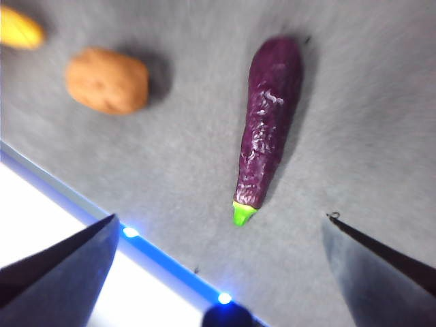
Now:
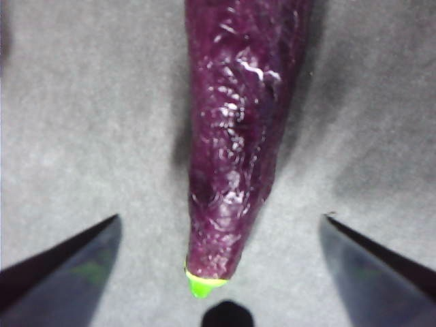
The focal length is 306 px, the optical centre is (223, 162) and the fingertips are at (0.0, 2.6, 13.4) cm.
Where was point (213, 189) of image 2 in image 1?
[251, 149]
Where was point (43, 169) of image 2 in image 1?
[169, 149]
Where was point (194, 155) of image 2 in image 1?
[244, 133]
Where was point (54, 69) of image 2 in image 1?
[188, 100]
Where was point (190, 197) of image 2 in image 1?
[240, 155]
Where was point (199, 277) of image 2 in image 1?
[240, 204]
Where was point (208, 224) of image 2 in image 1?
[247, 168]
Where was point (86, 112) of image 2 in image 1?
[198, 121]
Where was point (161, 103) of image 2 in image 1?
[233, 118]
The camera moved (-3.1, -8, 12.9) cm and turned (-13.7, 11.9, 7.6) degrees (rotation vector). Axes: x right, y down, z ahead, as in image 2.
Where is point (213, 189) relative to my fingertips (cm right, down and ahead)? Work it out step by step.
Match in image 1: (251, 149)
Lens distortion: small
With the camera's turn undone = (251, 149) rotated by (13.7, -11.9, -7.6) degrees = (180, 74)
Shift in y = 74 - 189 = -115 px
Pixels from centre = 74 - 162 = -88 px
Depth = (focal length * move down - pixels from centre * move ahead) / shift = (306 * (-8) - (-88) * 12.9) / (-115) = (-2448 - (-1135.2)) / (-115) = -1312.8 / (-115) = 11.4 cm
Right of the camera = (x - centre x) * depth / focal length = (213 - 223) * 11.4 / 306 = -0.4 cm
Down from the camera = (y - centre y) * depth / focal length = (189 - 162) * 11.4 / 306 = 1.0 cm
From the fingertips = (right, down, depth) - fingertips = (-0.4, 1.0, 11.4) - (0.0, 2.6, 13.4) = (-0.4, -1.6, -2.0) cm
Between the fingers? no
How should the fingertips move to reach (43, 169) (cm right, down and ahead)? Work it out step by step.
Match in image 1: (169, 149)
Lens distortion: small
With the camera's turn undone = (169, 149) rotated by (13.7, -11.9, -7.6) degrees = (90, 83)
Shift in y = 83 - 169 = -86 px
Pixels from centre = 83 - 162 = -79 px
Depth = (focal length * move down - pixels from centre * move ahead) / shift = (306 * (-8) - (-79) * 12.9) / (-86) = (-2448 - (-1019.1)) / (-86) = -1428.9 / (-86) = 16.6 cm
Right of the camera = (x - centre x) * depth / focal length = (43 - 223) * 16.6 / 306 = -9.8 cm
Down from the camera = (y - centre y) * depth / focal length = (169 - 162) * 16.6 / 306 = 0.4 cm
From the fingertips = (right, down, depth) - fingertips = (-9.8, 0.4, 16.6) - (0.0, 2.6, 13.4) = (-9.8, -2.2, 3.2) cm
Between the fingers? no
